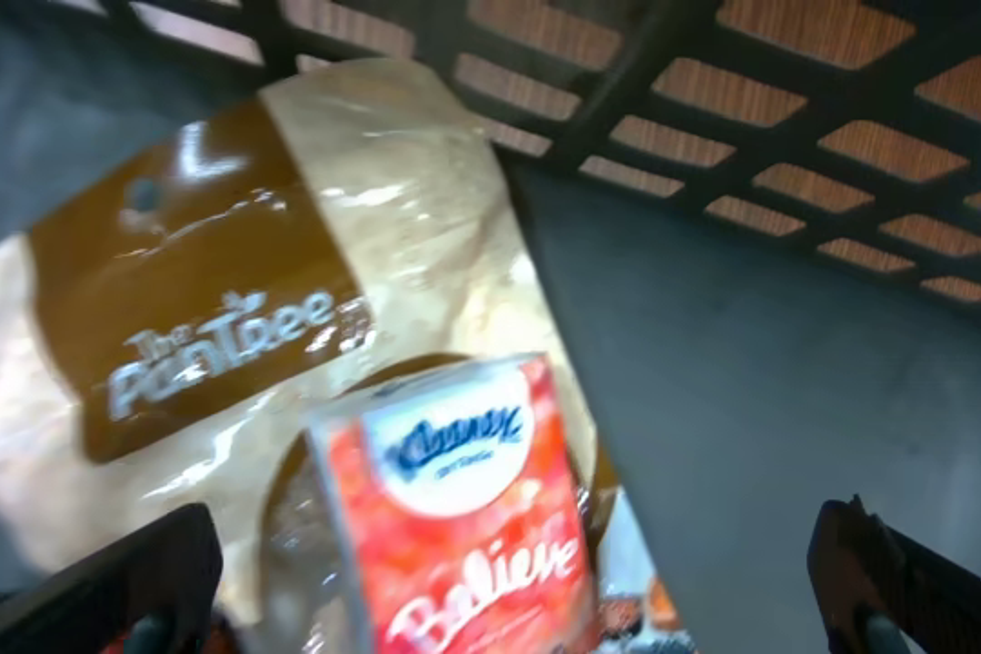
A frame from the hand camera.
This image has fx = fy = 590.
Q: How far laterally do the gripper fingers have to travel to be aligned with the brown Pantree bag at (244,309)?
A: 62 mm to the left.
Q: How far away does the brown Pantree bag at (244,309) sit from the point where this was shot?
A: It's 136 mm away.
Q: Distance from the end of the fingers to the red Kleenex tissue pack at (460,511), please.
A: I estimate 25 mm.
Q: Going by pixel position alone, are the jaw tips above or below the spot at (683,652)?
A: In the image, the jaw tips are above the spot at (683,652).
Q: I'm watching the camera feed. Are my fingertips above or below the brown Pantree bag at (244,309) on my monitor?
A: The fingertips appear below the brown Pantree bag at (244,309) in the image.
